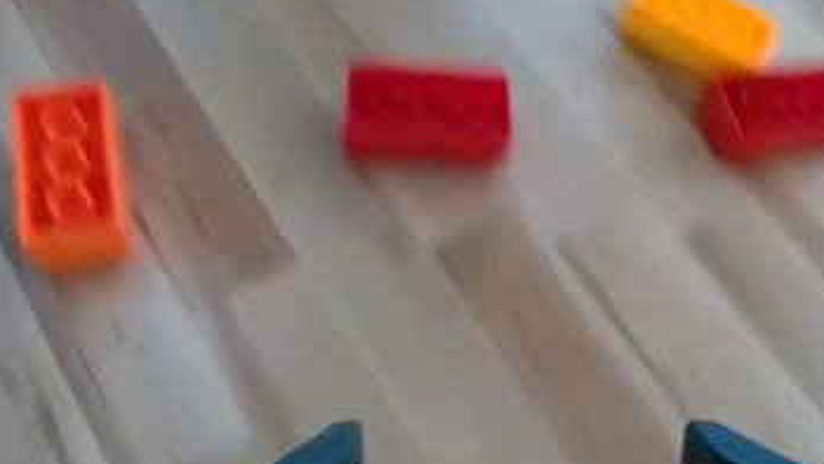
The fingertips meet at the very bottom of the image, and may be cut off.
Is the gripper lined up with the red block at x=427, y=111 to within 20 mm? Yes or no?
no
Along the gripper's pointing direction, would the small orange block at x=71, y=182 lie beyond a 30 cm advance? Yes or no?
no
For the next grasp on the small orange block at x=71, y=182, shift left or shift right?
left
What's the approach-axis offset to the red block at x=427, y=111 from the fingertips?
20.6 cm
